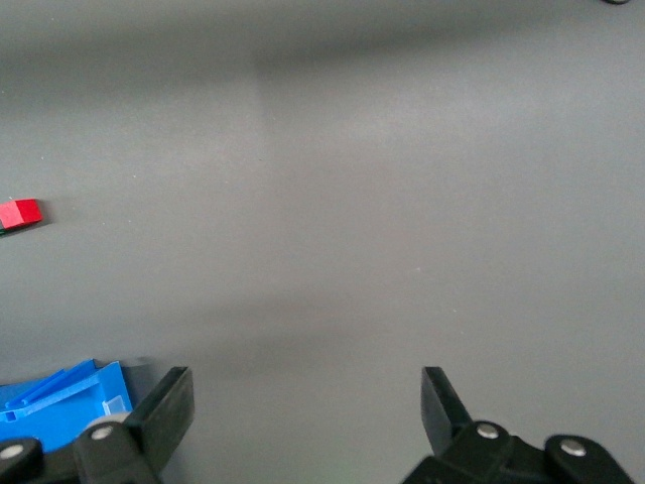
- Which object has the greater depth, the point at (186, 466) or the point at (180, 95)?
- The point at (186, 466)
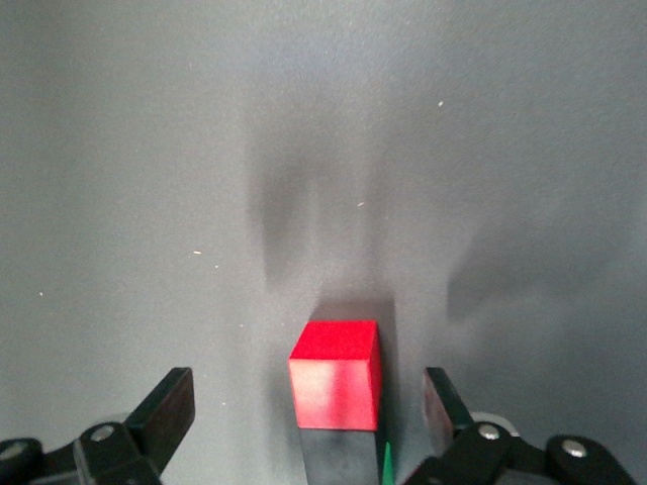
- Which object has the greater depth, the point at (339, 398) or the point at (105, 245)?
- The point at (105, 245)
